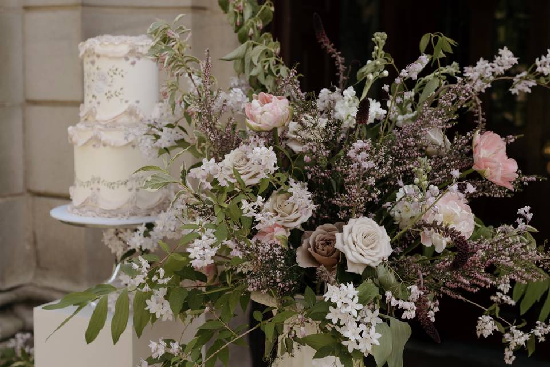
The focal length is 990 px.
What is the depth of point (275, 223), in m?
1.241
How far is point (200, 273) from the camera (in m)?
1.325
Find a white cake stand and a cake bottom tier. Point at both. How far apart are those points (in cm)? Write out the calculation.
White cake stand: pixel (98, 221), depth ≈ 159.4 cm
Cake bottom tier: pixel (112, 183), depth ≈ 163.3 cm
Gap in the image plane ≈ 6.4 cm
Depth gap = 163.3 - 159.4 = 3.9 cm
Distance = sqrt(gap in the image plane^2 + depth gap^2) = sqrt(6.4^2 + 3.9^2) = 7.5 cm
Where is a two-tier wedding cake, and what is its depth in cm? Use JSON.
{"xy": [114, 128], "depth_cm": 162.1}
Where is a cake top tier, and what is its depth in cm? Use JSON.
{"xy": [118, 80], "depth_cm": 162.7}
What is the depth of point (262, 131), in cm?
131.0
